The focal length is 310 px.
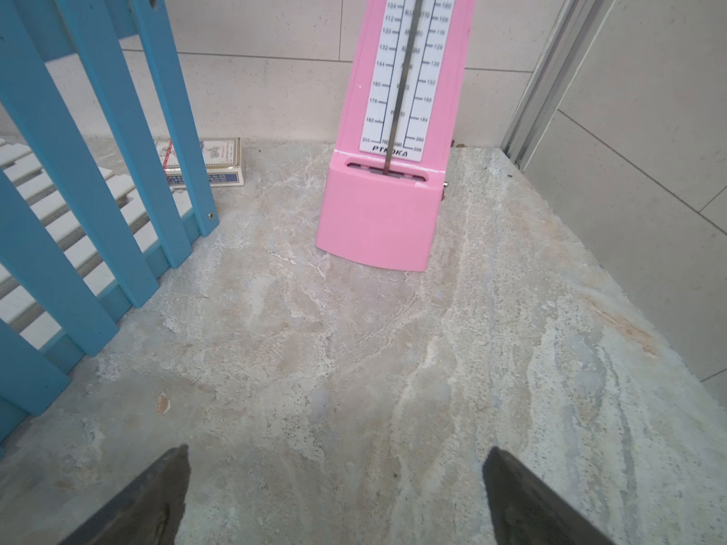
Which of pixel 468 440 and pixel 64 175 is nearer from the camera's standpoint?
pixel 64 175

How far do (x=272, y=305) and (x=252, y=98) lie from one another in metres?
0.271

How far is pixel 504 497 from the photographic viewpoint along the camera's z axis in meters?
0.084

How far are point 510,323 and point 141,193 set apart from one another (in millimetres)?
258

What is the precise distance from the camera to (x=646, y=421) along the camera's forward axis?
19.3 centimetres

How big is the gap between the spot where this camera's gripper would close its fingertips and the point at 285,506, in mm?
72

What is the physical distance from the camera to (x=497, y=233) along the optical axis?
0.973 feet

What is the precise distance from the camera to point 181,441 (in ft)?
0.484

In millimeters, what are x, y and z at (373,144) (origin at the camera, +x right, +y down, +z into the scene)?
(5, -79, 207)

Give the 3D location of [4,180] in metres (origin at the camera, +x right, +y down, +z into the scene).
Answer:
(-0.147, -0.035, 0.113)

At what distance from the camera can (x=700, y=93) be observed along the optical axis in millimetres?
261

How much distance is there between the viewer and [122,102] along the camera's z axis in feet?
0.504

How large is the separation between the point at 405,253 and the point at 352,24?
261 millimetres

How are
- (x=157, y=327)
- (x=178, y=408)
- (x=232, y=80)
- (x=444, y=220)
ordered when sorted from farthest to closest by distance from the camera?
(x=232, y=80) > (x=444, y=220) > (x=157, y=327) > (x=178, y=408)

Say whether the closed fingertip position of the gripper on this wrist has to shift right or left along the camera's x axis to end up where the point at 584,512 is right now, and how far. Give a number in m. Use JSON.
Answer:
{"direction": "right", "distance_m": 0.116}

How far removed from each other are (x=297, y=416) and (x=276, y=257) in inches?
4.69

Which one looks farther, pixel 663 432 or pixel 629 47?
pixel 629 47

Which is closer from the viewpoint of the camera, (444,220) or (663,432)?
(663,432)

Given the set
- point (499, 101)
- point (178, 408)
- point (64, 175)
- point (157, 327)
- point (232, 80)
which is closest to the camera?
point (64, 175)

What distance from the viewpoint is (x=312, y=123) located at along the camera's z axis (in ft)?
1.285

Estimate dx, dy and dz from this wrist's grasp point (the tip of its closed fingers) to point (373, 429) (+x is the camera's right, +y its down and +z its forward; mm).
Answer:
(13, 27, 74)

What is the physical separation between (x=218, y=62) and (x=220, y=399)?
13.42 inches

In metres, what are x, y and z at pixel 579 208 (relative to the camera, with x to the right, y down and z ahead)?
(0.223, -0.062, 0.343)

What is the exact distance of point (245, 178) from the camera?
30.7cm

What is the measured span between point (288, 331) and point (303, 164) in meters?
0.205

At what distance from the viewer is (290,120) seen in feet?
1.263

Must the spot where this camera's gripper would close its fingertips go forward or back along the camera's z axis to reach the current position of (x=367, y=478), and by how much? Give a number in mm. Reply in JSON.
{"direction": "forward", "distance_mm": 58}
